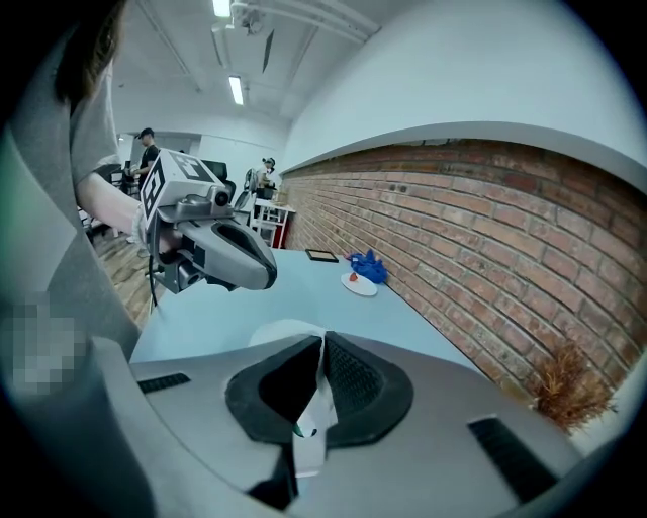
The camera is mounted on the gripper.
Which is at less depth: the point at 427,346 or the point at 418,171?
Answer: The point at 427,346.
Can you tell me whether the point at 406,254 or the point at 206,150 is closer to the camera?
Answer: The point at 406,254.
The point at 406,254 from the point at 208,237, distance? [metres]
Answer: 0.669 m.
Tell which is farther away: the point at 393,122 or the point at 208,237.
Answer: The point at 393,122.
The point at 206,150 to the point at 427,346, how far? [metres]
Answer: 5.415 m.
